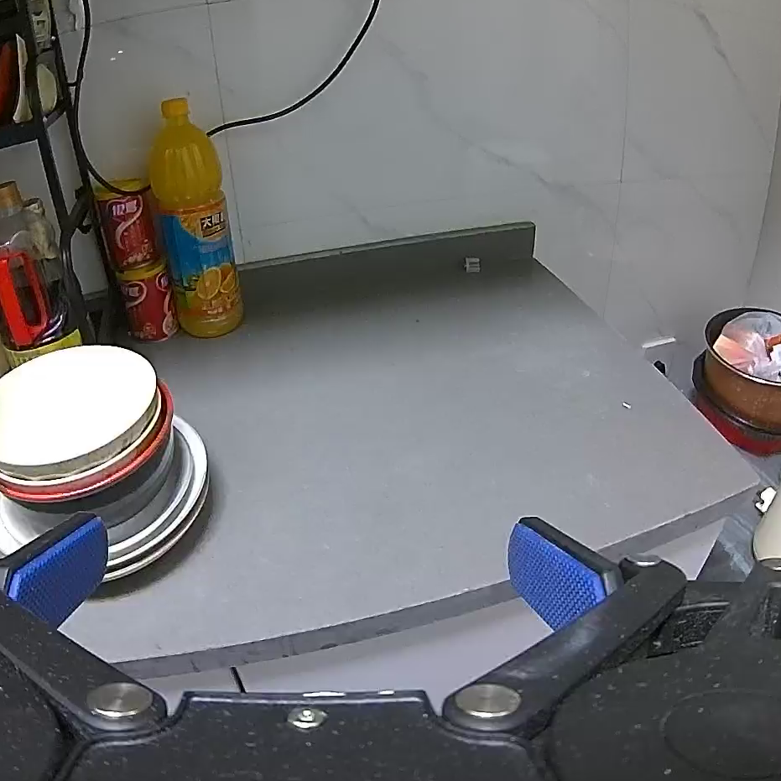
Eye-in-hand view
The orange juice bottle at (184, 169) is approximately 3 in in width.
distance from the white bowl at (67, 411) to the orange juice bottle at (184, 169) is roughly 12 in
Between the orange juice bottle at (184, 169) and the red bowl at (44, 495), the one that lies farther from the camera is the orange juice bottle.
